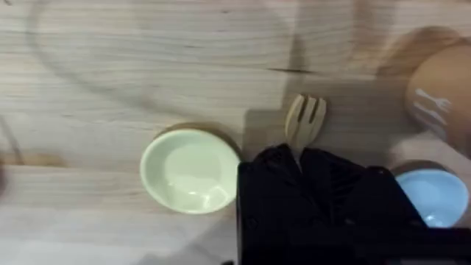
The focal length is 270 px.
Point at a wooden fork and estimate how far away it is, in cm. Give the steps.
Position in the image: (304, 123)
Opposite edges: (287, 115), (319, 130)
Span in pixels = sqrt((319 - 287)^2 + (130 - 115)^2) = 35 px
Actual span ≈ 2.7 cm
Distance = focal length * actual span / span in pixels = 270 * 2.7 / 35 = 20.8 cm
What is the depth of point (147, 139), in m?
0.21
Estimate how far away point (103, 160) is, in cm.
21.7
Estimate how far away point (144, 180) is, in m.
0.21
